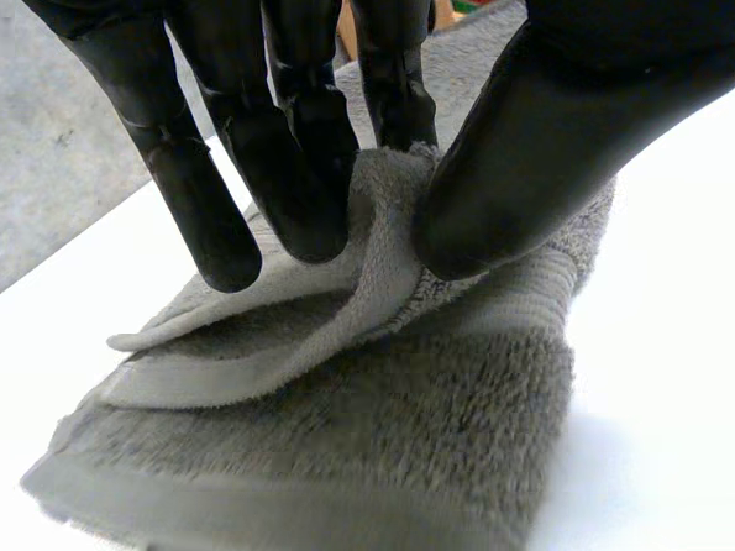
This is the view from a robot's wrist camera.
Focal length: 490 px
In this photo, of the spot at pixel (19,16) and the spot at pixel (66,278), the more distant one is the spot at pixel (19,16).
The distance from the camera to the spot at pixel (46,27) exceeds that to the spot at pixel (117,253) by 6.7 in.
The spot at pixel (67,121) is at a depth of 25.3 in.
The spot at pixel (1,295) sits 21.2 in from the camera.
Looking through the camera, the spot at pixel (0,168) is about 22.5 in away.
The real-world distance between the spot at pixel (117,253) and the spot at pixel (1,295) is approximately 7.4 in.
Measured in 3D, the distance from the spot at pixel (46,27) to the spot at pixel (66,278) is 15.1 in.
